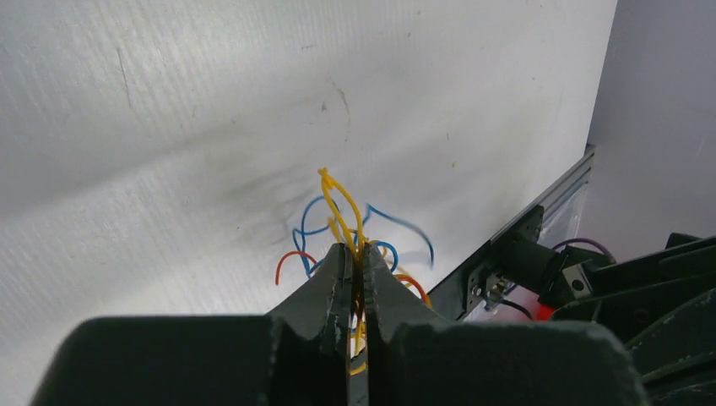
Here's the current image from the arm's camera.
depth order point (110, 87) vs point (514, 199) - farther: point (514, 199)
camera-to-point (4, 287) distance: 145 mm
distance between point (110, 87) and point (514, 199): 437 mm
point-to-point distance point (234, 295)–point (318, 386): 184 mm
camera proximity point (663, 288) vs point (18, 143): point (18, 143)
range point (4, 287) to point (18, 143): 59 mm
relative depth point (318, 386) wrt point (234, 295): -168 mm
